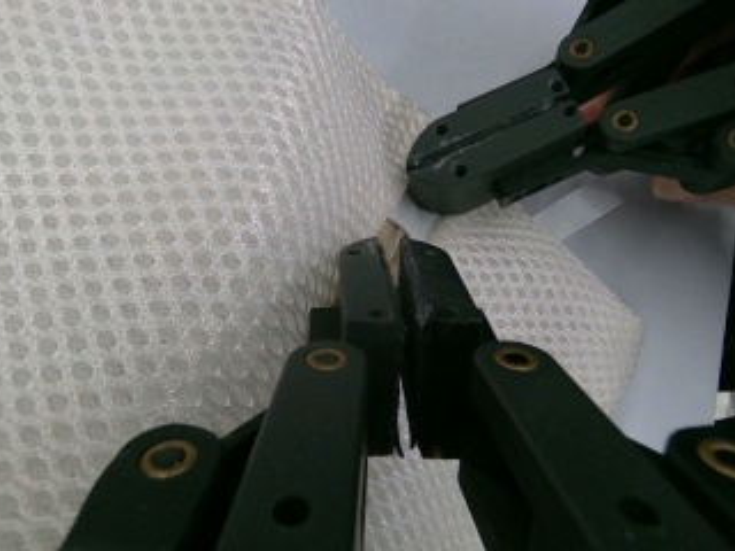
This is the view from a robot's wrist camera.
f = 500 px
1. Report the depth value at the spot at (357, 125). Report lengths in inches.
I'd say 4.8 in.
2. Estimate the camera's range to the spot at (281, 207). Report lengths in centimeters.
The depth is 10.3 cm.
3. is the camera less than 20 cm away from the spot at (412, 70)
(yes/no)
Yes
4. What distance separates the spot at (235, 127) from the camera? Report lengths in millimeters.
Looks like 102 mm.
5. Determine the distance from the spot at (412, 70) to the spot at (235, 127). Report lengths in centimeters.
7.4 cm or so.
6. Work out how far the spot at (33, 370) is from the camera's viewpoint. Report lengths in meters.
It's about 0.082 m away.
